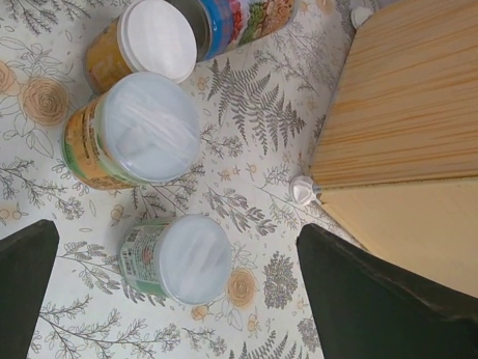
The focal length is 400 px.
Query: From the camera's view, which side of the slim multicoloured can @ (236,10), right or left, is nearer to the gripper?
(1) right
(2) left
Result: (2)
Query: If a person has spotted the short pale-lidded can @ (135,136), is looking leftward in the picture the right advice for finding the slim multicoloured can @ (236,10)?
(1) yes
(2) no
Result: (2)
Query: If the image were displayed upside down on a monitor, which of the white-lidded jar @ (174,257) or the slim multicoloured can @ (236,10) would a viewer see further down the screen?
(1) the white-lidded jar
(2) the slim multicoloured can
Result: (2)
